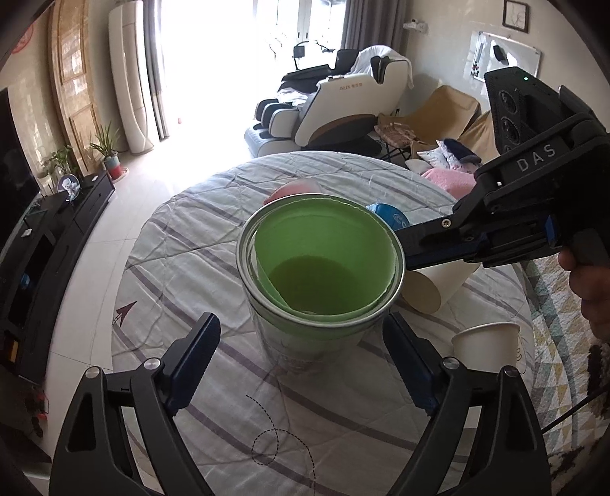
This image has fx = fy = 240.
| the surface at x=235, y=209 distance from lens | 29 centimeters. |
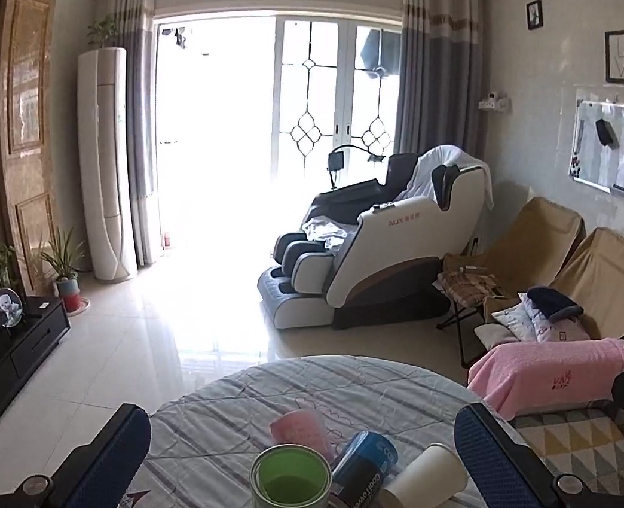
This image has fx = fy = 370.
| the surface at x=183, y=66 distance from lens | 272 centimeters. |
